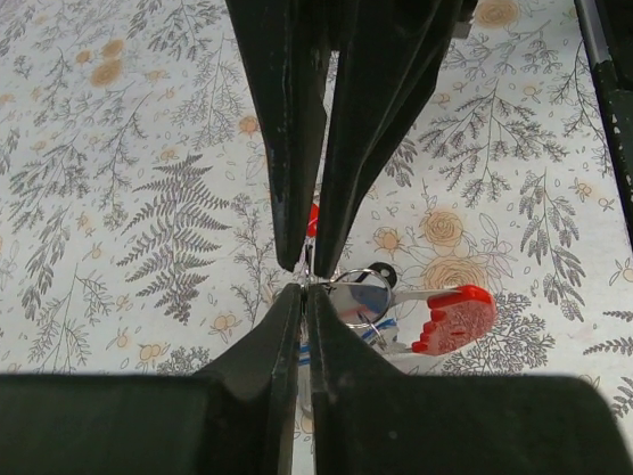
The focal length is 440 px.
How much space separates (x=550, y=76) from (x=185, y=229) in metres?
0.316

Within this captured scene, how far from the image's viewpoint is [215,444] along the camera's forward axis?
0.036 metres

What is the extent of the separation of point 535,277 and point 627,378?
0.073 m

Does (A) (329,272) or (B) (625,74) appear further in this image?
(B) (625,74)

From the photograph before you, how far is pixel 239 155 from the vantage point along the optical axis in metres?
0.385

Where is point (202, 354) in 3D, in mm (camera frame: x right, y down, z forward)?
(-80, 82, 309)

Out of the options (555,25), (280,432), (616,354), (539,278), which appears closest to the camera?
(280,432)

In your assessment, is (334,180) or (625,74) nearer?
(334,180)

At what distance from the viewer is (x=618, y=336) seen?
10.01 inches

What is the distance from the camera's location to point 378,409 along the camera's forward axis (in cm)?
3.3

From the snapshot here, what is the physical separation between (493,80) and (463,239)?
5.77 inches

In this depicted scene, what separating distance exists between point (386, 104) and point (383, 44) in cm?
1.3

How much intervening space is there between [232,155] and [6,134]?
0.286 m

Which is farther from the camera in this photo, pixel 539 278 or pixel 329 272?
pixel 539 278

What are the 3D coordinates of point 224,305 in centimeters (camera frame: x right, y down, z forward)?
(-6.7, 5.0, 32.2)

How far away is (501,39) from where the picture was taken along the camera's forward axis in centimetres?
37.5

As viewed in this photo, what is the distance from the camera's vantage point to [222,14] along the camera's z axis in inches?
19.04

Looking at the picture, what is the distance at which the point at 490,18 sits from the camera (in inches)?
15.32

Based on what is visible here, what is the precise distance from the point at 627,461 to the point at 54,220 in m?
0.456

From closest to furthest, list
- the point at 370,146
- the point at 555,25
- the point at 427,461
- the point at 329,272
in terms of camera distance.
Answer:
the point at 427,461 < the point at 370,146 < the point at 329,272 < the point at 555,25

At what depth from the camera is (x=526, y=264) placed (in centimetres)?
28.5

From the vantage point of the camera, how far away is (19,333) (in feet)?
1.162

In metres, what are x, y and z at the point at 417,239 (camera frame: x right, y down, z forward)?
(0.070, 0.002, 0.311)
